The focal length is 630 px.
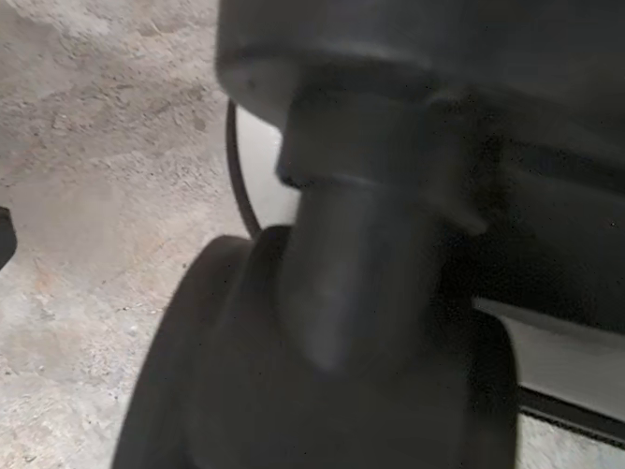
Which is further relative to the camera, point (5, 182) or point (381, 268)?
point (5, 182)

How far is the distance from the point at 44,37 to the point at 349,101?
24.3 centimetres

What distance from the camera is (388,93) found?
0.066m

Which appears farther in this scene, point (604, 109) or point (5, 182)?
point (5, 182)

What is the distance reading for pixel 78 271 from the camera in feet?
0.854

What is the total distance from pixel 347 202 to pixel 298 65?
0.58 inches

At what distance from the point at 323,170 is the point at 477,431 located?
0.033 metres

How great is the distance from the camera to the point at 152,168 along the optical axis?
0.263 meters

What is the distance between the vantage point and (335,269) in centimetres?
7.1

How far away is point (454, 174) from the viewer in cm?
7.0

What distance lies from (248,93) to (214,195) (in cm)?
18.7

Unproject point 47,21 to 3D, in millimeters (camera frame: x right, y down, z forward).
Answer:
(-121, -89, 264)

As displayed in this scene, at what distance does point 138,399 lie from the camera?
7.7cm

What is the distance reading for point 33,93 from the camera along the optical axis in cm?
26.3

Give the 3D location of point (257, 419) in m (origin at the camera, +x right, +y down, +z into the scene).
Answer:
(-0.007, 0.019, 0.069)

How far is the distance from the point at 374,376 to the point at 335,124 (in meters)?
0.026

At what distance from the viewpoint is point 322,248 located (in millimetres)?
71

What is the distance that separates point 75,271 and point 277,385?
8.44 inches

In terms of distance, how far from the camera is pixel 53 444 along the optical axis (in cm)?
25.7

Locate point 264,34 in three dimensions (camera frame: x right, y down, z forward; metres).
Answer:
(-0.006, -0.020, 0.066)
